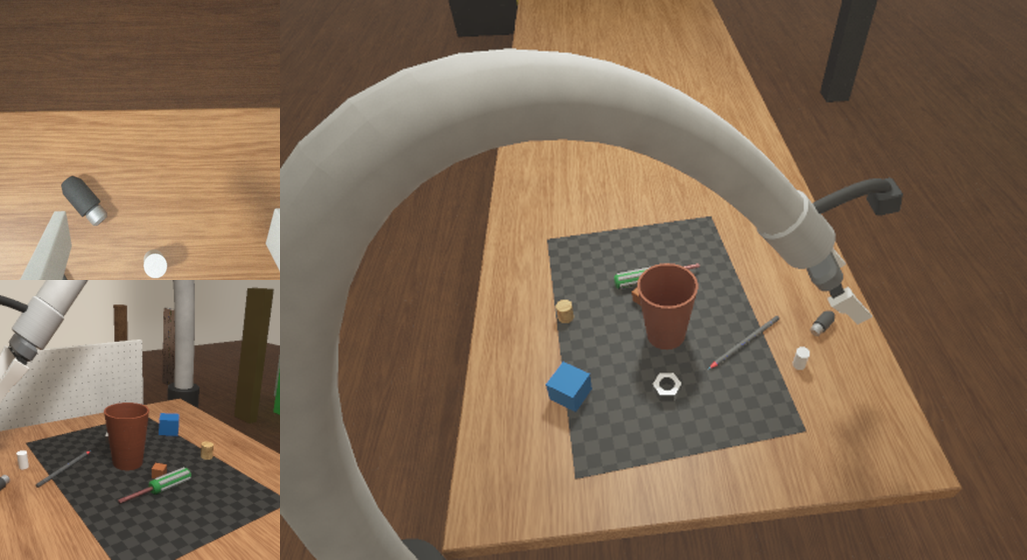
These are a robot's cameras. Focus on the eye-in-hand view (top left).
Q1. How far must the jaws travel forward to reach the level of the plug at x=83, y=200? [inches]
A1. approx. 4.2 in

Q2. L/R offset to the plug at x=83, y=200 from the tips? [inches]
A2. left 2.3 in

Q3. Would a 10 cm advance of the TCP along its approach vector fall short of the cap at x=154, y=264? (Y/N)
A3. N

